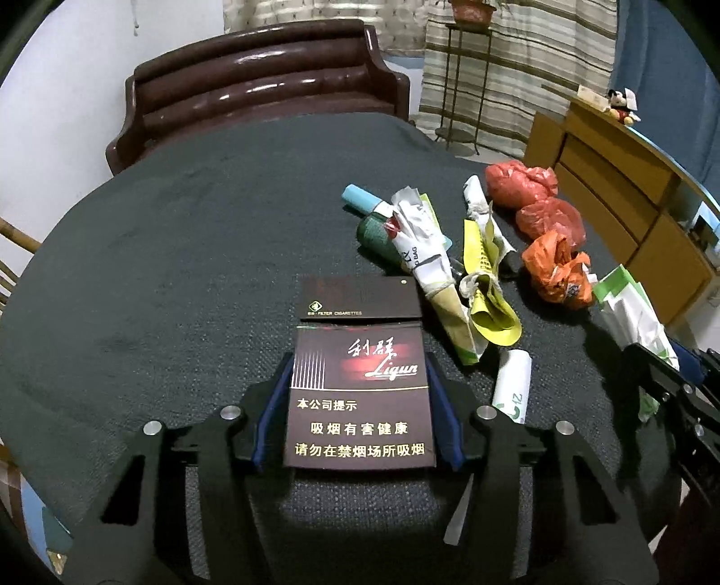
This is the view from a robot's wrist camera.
Checking: how far is point column 549, row 415 from point column 533, row 310?
A. 666 mm
B. 308 mm
C. 66 mm
D. 142 mm
C. 66 mm

Could you estimate how far point column 265, row 203 is from the camera?
A. 218 mm
B. 127 mm
A. 218 mm

Does the gap between the lens and point column 549, row 415 exceed 70 mm?
A. No
B. Yes
B. Yes

What's the 3D distance point column 402, row 83 to point column 569, row 157?
A. 219 mm
B. 102 mm
C. 1011 mm
D. 470 mm
C. 1011 mm

